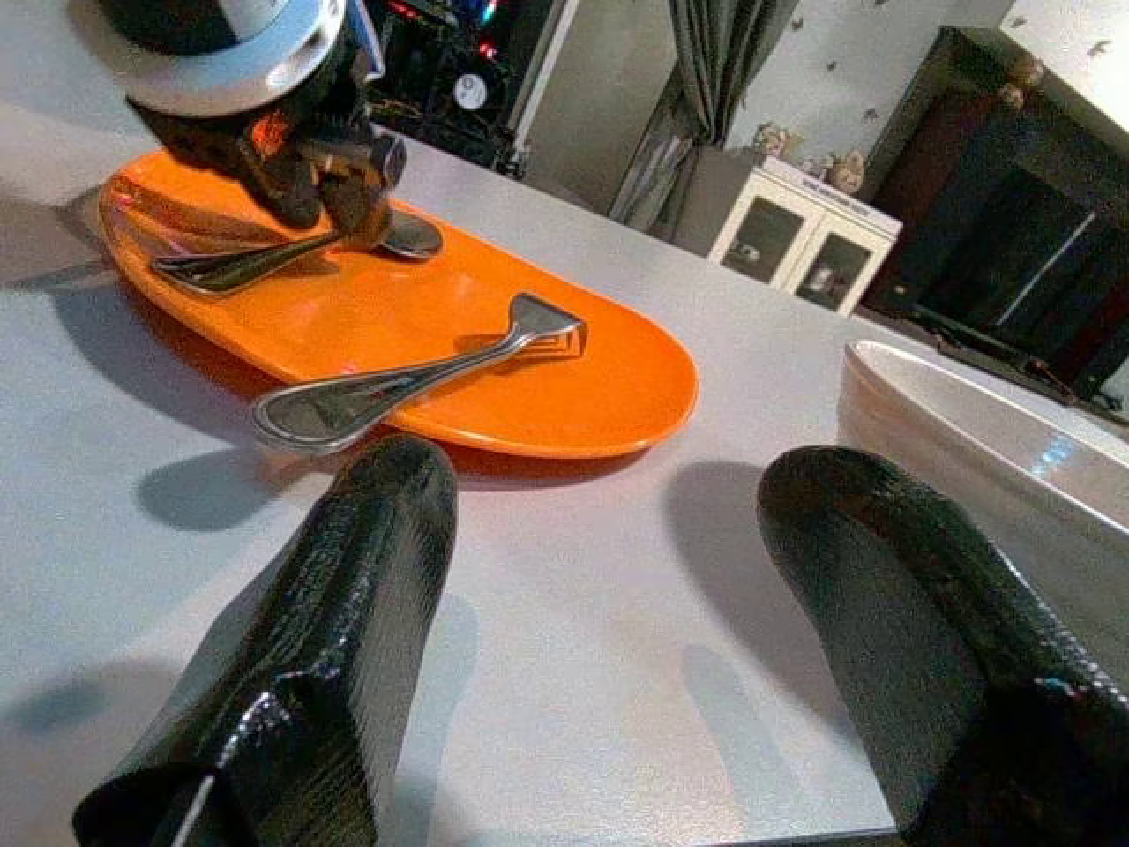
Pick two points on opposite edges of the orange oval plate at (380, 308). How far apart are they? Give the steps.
True size ≈ 19.7 cm
Opposite edges: (101, 193), (675, 430)
Size in the image = √((675 - 101)² + (430 - 193)²) = 621 px
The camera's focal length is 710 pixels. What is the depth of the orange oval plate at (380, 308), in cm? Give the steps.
Depth = focal length · true size / size in the image = 710 · 19.7 / 621 = 22.5 cm
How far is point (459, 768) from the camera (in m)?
0.112
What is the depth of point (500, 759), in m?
0.117
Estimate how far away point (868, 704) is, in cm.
8.1
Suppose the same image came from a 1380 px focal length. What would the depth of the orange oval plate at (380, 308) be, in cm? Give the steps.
Depth = focal length · true size / size in the image = 1380 · 19.7 / 621 = 43.8 cm
